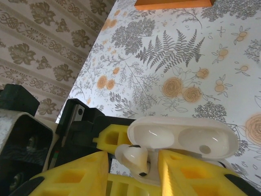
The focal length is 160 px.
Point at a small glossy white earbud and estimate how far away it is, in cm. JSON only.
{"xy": [132, 158], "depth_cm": 9.0}
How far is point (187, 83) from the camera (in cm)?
27.8
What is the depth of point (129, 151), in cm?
9.2
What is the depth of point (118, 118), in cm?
12.4
